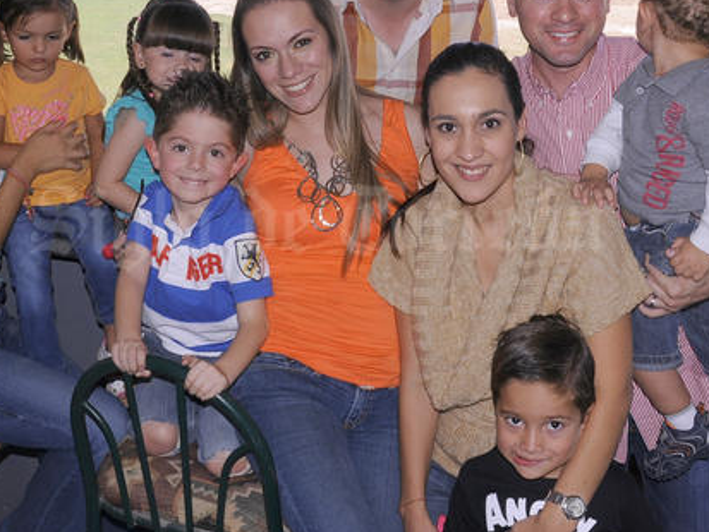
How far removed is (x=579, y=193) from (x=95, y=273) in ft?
4.02

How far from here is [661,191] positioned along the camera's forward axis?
1.76 metres

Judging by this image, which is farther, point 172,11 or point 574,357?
point 172,11

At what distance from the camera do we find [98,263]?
7.48 feet

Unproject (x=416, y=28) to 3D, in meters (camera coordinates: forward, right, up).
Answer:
(2.51, 0.16, 0.64)

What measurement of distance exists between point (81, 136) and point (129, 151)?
11 centimetres

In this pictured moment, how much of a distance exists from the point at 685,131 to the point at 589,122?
26 cm

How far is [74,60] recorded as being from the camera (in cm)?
247

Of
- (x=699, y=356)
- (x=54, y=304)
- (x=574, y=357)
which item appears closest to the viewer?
(x=574, y=357)

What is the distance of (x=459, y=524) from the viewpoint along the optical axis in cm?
168

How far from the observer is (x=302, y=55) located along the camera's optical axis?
1797mm

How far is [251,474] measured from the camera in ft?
5.46

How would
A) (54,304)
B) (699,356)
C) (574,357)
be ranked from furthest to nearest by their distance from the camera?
1. (54,304)
2. (699,356)
3. (574,357)

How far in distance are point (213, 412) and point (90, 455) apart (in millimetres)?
230

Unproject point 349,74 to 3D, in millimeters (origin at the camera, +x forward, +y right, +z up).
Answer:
(1857, -11, 382)

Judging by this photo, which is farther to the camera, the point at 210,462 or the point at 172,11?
the point at 172,11

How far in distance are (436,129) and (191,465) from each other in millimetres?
730

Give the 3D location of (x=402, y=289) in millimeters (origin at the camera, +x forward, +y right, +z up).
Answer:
(1694, 85, -41)

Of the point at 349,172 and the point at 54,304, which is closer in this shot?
the point at 349,172

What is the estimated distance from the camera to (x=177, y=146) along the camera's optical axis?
68.3 inches

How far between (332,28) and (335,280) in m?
0.50

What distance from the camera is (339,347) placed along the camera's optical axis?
1805 millimetres

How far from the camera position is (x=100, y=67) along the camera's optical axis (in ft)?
61.2
